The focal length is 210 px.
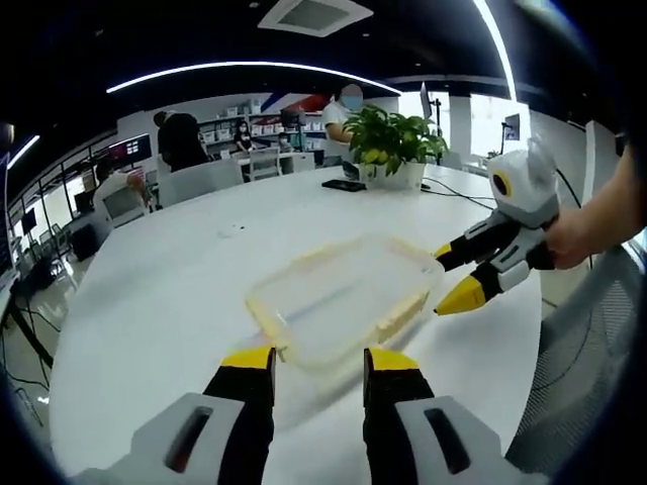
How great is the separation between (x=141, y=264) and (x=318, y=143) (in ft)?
19.008

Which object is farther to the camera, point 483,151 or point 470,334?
point 483,151

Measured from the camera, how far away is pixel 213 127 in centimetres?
413.3

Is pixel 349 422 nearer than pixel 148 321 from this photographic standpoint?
Yes

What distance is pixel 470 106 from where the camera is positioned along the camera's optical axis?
298.4 cm

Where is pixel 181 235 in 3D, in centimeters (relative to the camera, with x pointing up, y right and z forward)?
(3.7, -35.8, 47.0)

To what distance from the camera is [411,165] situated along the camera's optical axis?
64.3cm

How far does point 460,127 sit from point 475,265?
5050mm

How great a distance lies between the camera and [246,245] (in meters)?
0.399

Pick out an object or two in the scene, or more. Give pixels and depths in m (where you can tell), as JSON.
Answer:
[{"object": "clear container", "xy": [344, 292]}, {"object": "white round table", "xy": [152, 292], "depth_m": 0.271}]

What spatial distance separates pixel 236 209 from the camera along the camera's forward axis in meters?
0.613

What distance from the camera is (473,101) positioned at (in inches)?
112.77

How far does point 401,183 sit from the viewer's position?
2.298 feet

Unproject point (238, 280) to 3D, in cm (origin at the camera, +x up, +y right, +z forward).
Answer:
(-4.5, -12.1, 30.0)

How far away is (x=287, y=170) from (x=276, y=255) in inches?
122.71

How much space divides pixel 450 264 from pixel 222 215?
22.74 inches

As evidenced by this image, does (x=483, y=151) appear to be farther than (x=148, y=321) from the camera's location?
Yes

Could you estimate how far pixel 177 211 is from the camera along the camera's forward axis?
69.6 centimetres
